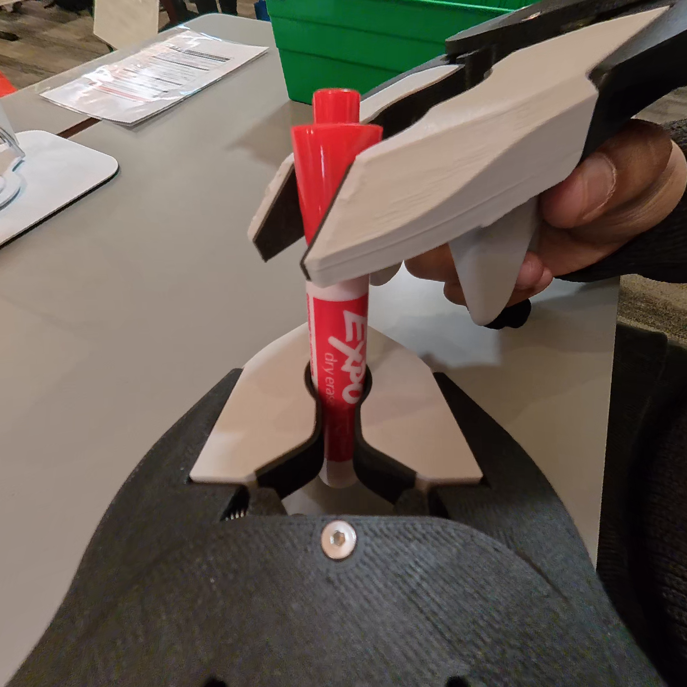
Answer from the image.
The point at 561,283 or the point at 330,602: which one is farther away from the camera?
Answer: The point at 561,283.
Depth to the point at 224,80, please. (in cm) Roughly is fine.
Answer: Its depth is about 41 cm.
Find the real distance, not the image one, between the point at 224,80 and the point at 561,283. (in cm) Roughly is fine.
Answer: They're about 51 cm apart.
